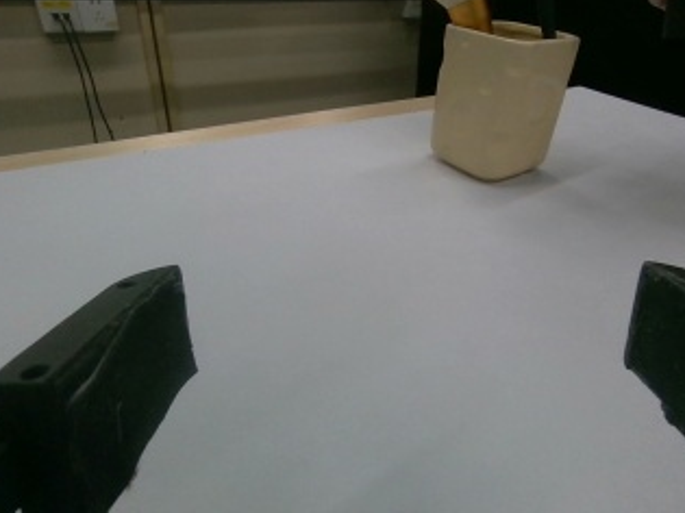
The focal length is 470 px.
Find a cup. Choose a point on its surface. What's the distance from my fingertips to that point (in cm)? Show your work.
Where the fingertips would meet: at (404, 279), depth ≈ 11.2 cm
Cup: at (505, 68), depth ≈ 33.0 cm
Ahead = object depth - fingertip depth = 33.0 - 11.2 = 21.8 cm
Right of the fingertips ≈ 9.2 cm
Down from the fingertips ≈ -13.6 cm
Distance = √(ahead² + right² + down²) = √(21.8² + 9.2² + (-13.6)²) = 27.3 cm
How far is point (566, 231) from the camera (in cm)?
32.8
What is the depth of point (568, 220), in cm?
34.0
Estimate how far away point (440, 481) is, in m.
0.17
